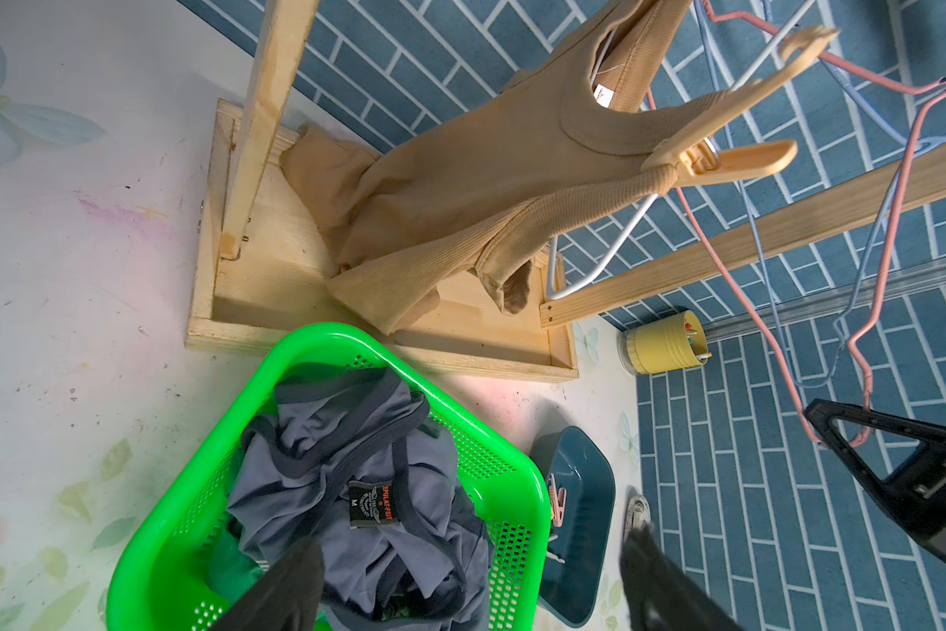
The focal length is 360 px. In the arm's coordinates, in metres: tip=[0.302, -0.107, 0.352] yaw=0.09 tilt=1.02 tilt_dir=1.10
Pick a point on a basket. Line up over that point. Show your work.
Basket: pixel (162, 599)
Going straight down, the gripper lands at: (253, 497)
Offset right in the image: about -0.043 m
Offset up in the image: about -0.061 m
Image right, in the arm's axes = (cos(yaw), sin(yaw)) = (cos(0.09), sin(0.09)) = (0.996, 0.090)
Image up, in the arm's axes = (-sin(yaw), cos(yaw)) = (-0.090, 0.996)
Move = offset right * image right + offset up * image up = -0.043 * (0.996, 0.090) + (-0.061) * (-0.090, 0.996) = (-0.037, -0.065) m
New position = tip + move = (0.302, -0.107) + (-0.037, -0.065) = (0.265, -0.172) m
Length of the move = sqrt((-0.037)^2 + (-0.065)^2) = 0.075 m
Already lined up (within 0.02 m)? 0.075 >= 0.02, so no
